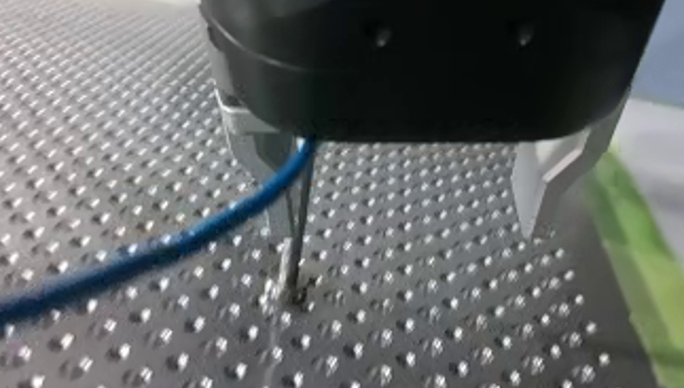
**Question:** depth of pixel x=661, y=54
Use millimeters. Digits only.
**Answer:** 736

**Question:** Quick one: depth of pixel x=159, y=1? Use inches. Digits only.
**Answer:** 26.8

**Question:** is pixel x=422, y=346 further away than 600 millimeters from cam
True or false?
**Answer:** false

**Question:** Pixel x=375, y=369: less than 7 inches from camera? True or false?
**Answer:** false

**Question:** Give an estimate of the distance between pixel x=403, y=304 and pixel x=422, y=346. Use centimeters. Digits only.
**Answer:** 2.6

